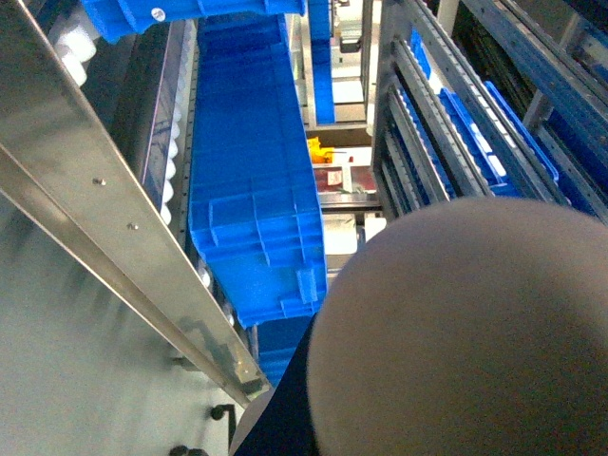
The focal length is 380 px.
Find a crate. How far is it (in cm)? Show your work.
Pixel: (256, 225)
Endpoints: (191, 181), (310, 160)
Span in pixels = √((310 − 191)² + (181 − 160)²) = 121 px
Actual span ≈ 15.5 cm
Depth = focal length × actual span / span in pixels = 380 × 15.5 / 121 = 48.7 cm
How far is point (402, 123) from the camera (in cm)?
125.5
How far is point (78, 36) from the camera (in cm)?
30.6
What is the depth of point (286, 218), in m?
0.450
